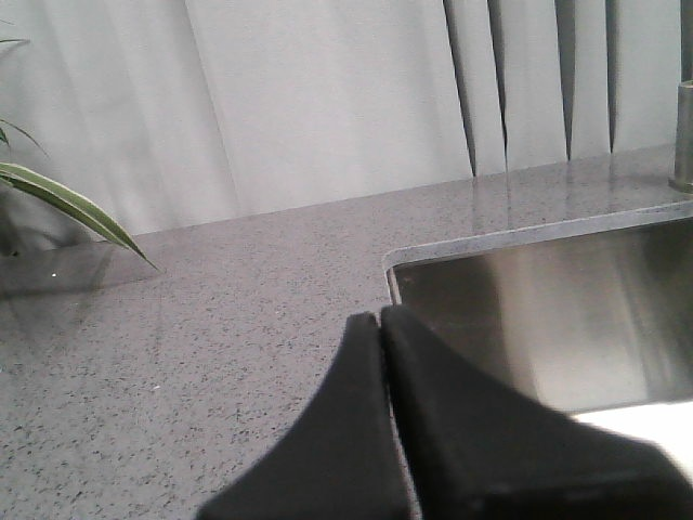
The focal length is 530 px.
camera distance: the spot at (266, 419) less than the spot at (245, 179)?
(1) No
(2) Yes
2
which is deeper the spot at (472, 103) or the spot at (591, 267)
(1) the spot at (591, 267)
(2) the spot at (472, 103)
2
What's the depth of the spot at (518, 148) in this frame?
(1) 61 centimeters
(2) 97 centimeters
1
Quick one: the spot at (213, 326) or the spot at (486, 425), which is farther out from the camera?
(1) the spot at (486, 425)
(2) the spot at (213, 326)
2
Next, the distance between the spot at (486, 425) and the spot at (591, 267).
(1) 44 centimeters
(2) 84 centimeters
1
